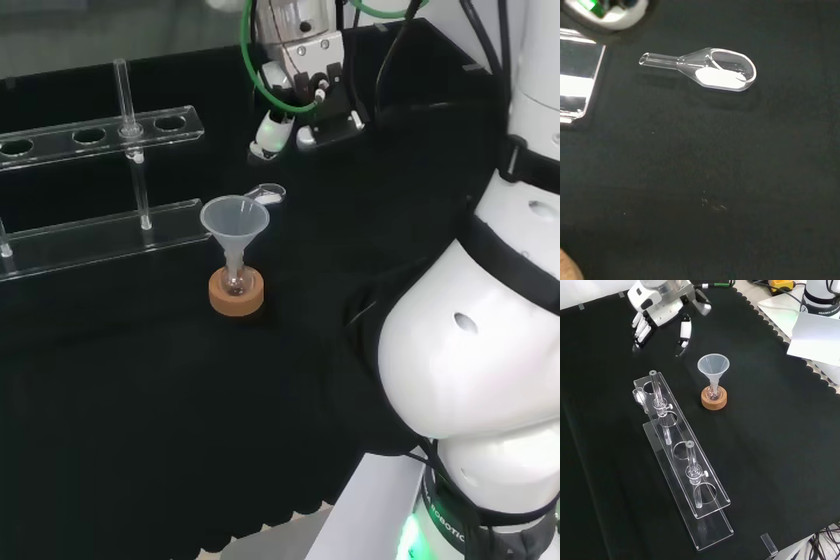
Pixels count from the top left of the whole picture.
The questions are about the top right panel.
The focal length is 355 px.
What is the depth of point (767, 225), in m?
0.271
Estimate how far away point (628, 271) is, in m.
0.243
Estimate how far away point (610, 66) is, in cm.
32.9
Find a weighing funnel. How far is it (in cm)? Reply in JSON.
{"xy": [716, 68], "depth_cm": 32.0}
